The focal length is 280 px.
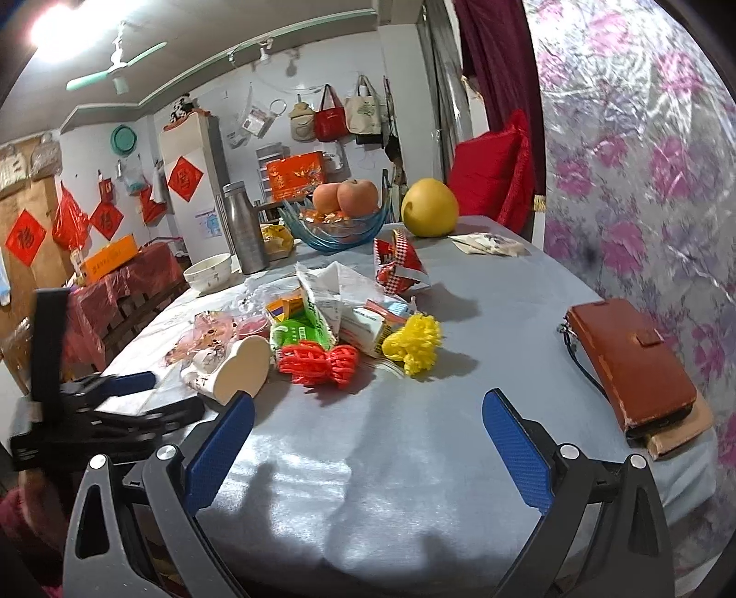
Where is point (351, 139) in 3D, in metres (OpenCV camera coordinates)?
(-0.195, -1.770, 2.473)

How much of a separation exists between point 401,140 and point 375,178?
50.7cm

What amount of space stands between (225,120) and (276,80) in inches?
28.81

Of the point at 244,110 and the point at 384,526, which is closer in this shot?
the point at 384,526

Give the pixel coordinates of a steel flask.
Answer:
[244,230]

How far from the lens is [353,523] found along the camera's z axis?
0.125 m

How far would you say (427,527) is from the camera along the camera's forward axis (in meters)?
0.116

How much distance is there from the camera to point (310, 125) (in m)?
2.403

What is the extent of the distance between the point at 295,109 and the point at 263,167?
2.387 ft

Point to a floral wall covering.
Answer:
[644, 161]

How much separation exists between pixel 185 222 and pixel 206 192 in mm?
484

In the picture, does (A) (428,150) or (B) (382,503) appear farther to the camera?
(A) (428,150)

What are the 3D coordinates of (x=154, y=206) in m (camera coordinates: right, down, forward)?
(-2.587, -1.288, 2.468)

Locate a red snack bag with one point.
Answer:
[398, 267]

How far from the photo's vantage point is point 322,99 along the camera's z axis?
89.81 inches

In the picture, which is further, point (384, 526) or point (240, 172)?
point (240, 172)

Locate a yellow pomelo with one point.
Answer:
[430, 207]

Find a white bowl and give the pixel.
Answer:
[209,272]

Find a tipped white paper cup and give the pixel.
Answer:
(239, 368)

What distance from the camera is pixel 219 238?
9.021ft

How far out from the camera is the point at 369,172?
265.3cm

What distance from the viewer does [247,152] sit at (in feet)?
8.372

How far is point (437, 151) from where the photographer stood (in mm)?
2343
